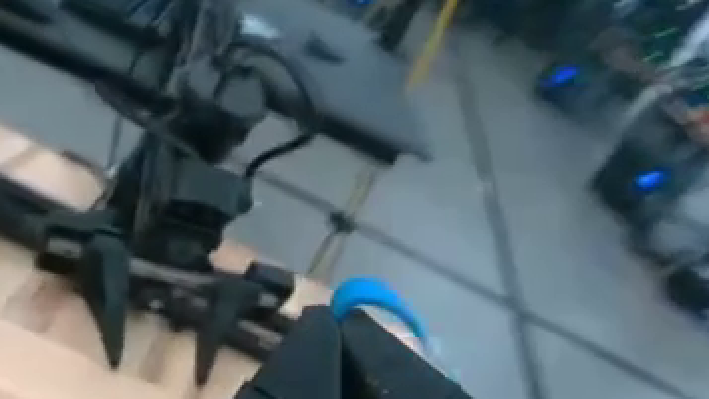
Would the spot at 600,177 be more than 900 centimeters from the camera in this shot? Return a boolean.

False

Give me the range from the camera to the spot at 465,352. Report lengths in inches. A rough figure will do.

103 inches

